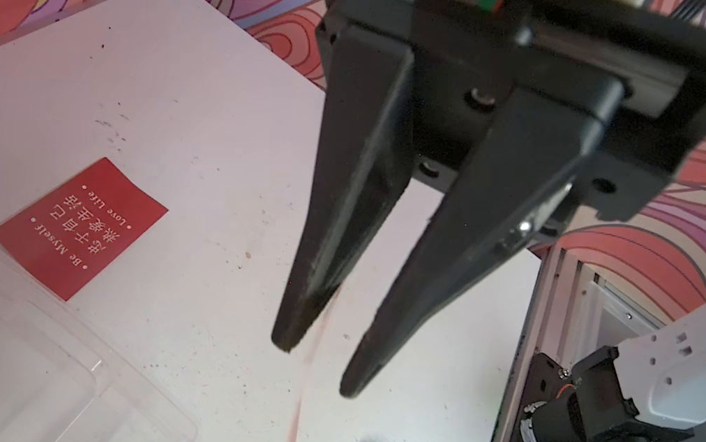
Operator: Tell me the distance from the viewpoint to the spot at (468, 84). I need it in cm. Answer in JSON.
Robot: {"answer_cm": 13.3}
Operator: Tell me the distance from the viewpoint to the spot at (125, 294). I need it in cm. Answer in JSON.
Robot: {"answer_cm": 41.6}
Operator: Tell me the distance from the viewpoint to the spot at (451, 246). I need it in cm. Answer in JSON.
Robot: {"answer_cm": 12.5}
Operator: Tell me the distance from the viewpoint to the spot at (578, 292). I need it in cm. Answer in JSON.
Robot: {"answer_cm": 73.3}
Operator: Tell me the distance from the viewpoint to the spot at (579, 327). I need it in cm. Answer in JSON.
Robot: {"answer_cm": 68.9}
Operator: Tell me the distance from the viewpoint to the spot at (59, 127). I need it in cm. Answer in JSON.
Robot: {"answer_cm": 48.6}
